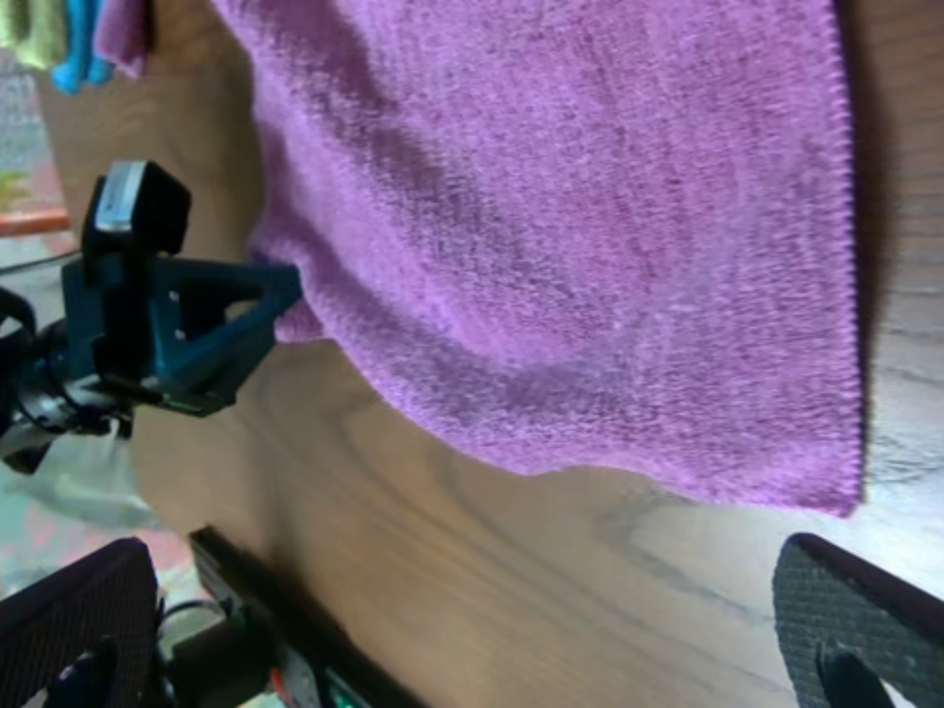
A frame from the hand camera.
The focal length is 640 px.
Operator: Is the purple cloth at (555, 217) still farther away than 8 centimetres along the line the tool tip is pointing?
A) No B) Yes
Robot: B)
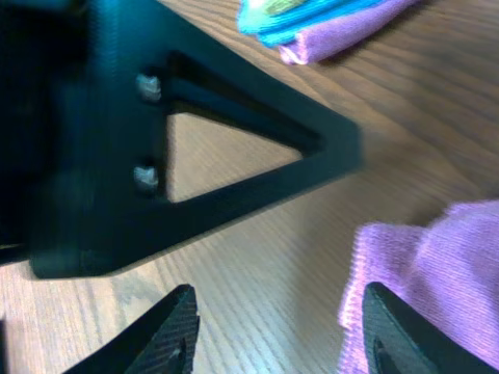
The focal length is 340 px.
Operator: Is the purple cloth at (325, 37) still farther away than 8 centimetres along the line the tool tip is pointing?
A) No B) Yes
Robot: B)
